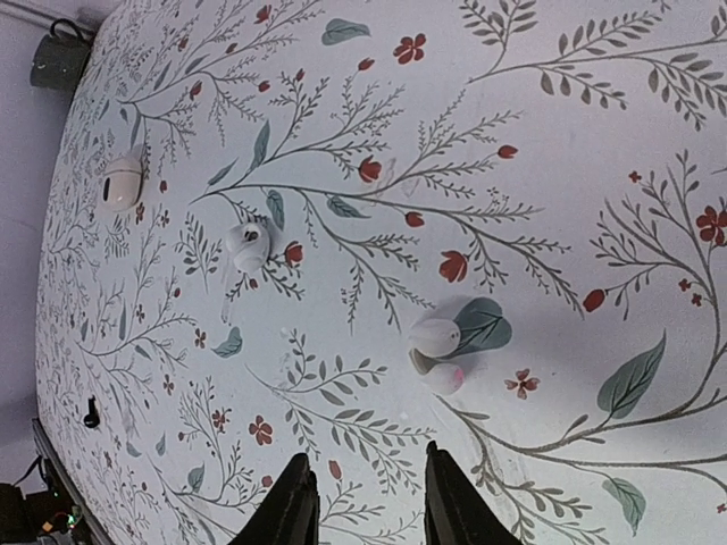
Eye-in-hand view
closer one (pixel (354, 417), pixel (40, 318)) ... pixel (354, 417)
depth reading for pixel (332, 471) (millimeters) ... 161
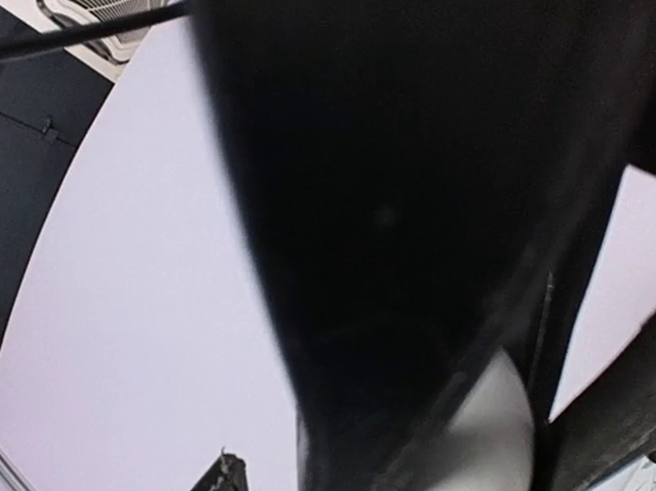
closer one (pixel (14, 200), pixel (133, 480)) ... pixel (133, 480)
depth reading for pixel (153, 353) (millimeters) ... 638
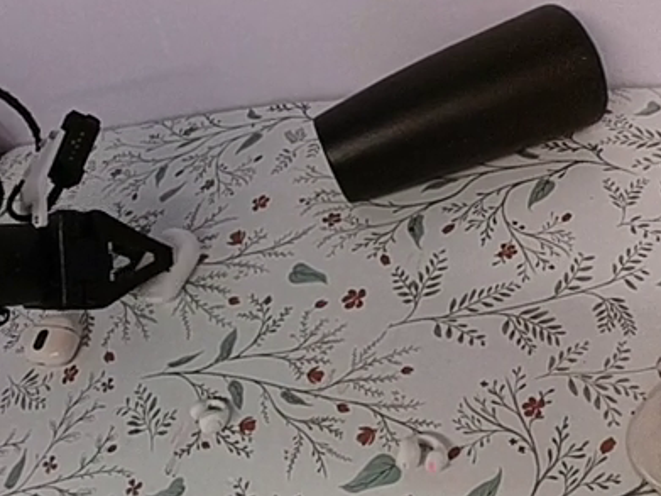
closer one (pixel (362, 457), pixel (234, 341)) ... pixel (362, 457)
depth reading for pixel (487, 158) (millimeters) ... 410
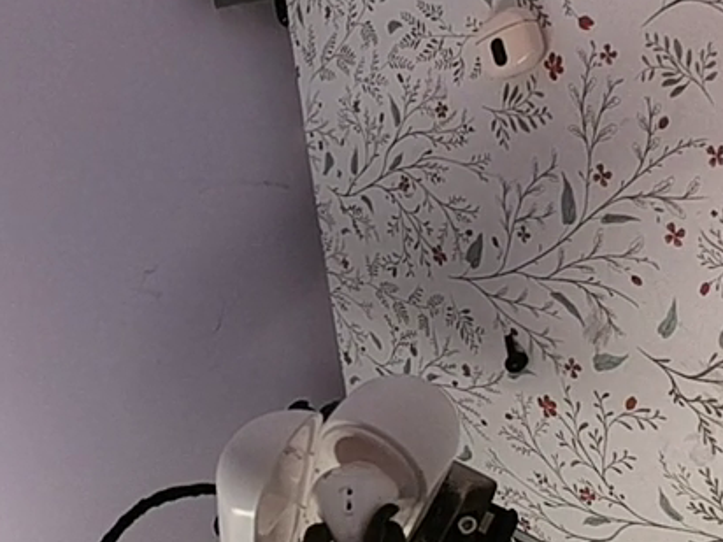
closer one (pixel (618, 55), pixel (178, 377)) ... pixel (618, 55)
depth reading for pixel (60, 393) (millimeters) ... 648
